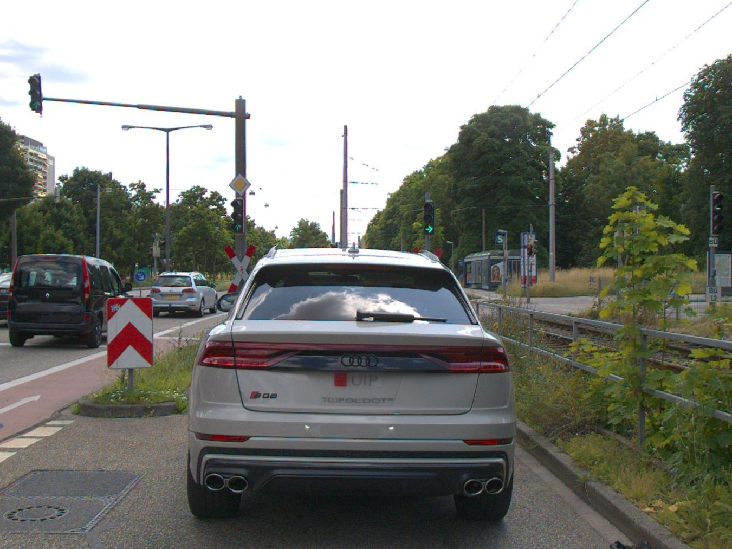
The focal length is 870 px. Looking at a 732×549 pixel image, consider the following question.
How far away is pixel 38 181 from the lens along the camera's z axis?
60.4 m

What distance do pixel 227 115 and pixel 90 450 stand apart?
15681 mm

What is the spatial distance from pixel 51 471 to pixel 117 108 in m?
16.8

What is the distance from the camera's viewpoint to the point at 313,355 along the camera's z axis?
473 centimetres

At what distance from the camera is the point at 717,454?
553 cm

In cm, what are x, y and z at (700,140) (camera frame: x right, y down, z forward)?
(2798, -1067, 7323)

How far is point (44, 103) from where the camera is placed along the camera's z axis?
21.9m

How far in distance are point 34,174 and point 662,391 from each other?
6213 cm

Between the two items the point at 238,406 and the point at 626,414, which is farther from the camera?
the point at 626,414

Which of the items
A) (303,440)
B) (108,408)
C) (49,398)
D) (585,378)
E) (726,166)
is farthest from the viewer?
(726,166)

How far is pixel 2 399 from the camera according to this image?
10.4 m

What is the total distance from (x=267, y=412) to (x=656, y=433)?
3.62 metres

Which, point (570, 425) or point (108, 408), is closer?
point (570, 425)

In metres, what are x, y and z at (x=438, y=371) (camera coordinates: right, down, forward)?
(0.40, 0.50, 4.76)

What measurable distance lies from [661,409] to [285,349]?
3.85 m

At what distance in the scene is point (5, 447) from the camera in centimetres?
748

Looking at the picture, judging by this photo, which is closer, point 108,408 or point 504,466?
point 504,466

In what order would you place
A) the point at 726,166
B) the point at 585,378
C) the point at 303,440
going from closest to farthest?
the point at 303,440
the point at 585,378
the point at 726,166

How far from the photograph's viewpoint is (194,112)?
72.9 ft

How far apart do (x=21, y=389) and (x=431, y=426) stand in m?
8.35

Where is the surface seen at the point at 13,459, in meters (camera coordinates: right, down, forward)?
(-2.80, 1.40, 6.96)

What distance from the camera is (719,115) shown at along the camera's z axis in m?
69.9

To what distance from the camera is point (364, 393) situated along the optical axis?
4655 mm
